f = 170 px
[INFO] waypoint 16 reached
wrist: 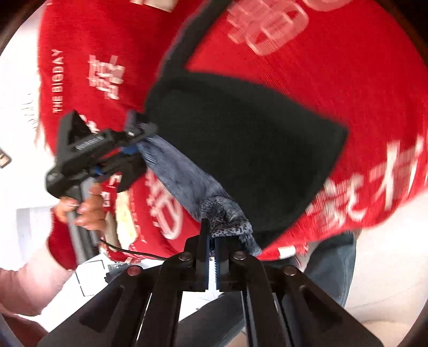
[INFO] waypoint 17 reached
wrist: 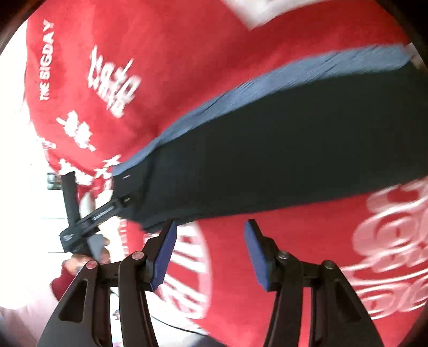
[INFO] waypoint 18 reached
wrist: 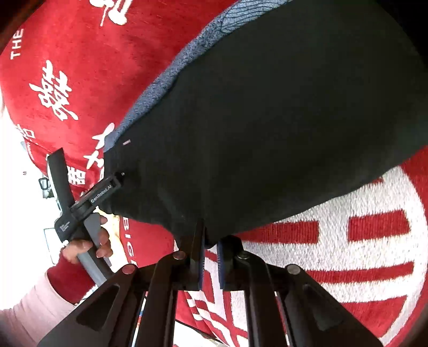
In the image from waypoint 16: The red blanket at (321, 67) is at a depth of 90 millimetres.
